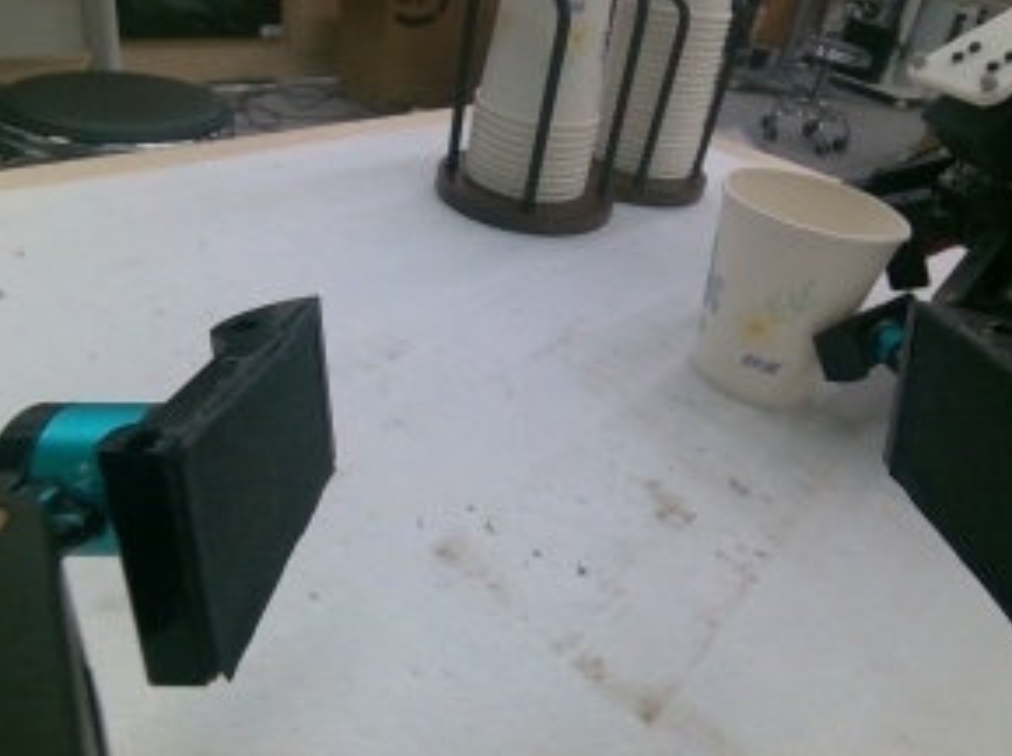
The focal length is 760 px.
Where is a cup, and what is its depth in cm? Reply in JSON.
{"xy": [807, 239], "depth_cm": 27.5}
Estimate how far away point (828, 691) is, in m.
0.201
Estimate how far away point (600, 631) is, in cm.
20.5
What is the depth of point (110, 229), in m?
0.346
